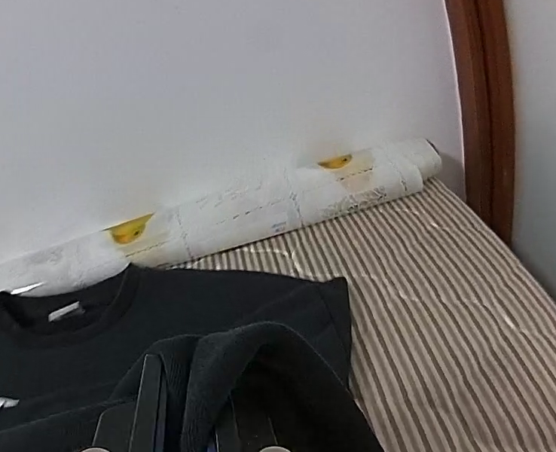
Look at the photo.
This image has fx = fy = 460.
Relative to the camera, the spot at column 285, row 23 sits at a depth of 19.2 in.
Depth comparison of the spot at column 419, row 10 and the spot at column 543, row 16: the farther is the spot at column 419, row 10.
From the camera, the spot at column 288, row 157 is more distant than the spot at column 139, row 80 by 3.2 in.
Out of the spot at column 468, row 217 and the spot at column 449, row 177, closest to the camera is the spot at column 468, row 217.
Measured in 3D, the distance from the spot at column 419, row 10 to the spot at column 288, row 157 is 9.9 in.
